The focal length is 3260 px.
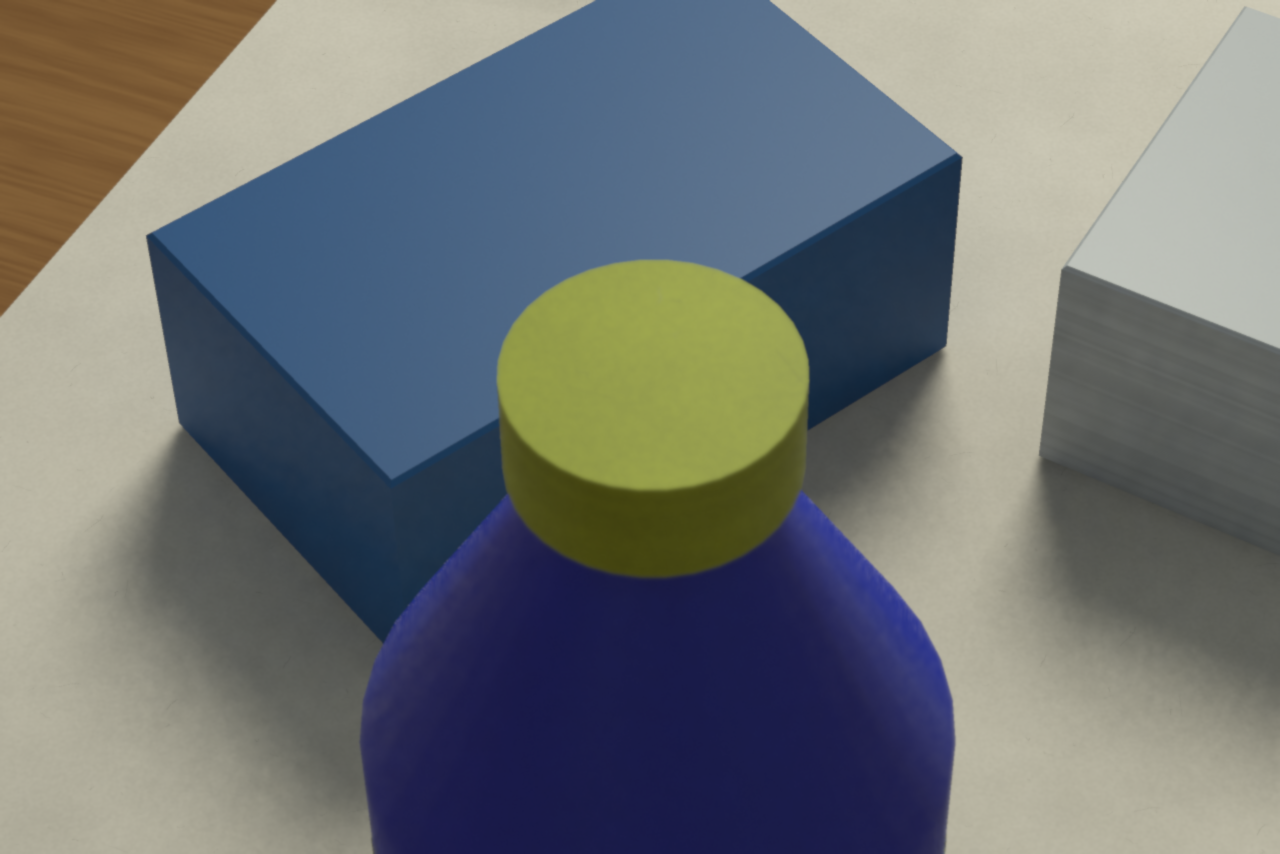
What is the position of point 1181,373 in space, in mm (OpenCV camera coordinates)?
(86, -9, 518)

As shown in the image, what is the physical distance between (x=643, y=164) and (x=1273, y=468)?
113mm

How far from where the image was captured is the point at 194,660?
525 millimetres

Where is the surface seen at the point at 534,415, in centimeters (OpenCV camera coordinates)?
(-1.0, -0.1, 30.9)

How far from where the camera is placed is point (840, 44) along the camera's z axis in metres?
0.621

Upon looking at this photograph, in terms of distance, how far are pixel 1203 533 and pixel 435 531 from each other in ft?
0.428

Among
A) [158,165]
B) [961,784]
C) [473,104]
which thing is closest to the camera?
[961,784]

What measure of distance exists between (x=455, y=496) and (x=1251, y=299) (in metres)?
0.128

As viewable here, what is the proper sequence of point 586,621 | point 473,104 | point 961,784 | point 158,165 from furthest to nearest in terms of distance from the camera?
point 158,165 > point 473,104 > point 961,784 > point 586,621

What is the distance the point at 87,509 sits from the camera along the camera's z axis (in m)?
0.546

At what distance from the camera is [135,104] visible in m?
1.677

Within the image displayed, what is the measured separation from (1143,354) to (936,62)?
0.115 m

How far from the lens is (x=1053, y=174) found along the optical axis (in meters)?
0.597

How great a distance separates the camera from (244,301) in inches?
20.17

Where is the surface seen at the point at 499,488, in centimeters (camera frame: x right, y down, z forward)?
(-2.2, 1.0, 50.6)

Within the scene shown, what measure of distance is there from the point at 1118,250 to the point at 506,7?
159 millimetres

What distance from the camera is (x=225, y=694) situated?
52.0cm

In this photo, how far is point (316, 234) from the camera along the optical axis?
522 mm

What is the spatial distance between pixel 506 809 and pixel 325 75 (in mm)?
307

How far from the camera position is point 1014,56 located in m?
0.618

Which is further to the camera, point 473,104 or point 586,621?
point 473,104

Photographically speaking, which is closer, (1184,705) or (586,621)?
(586,621)
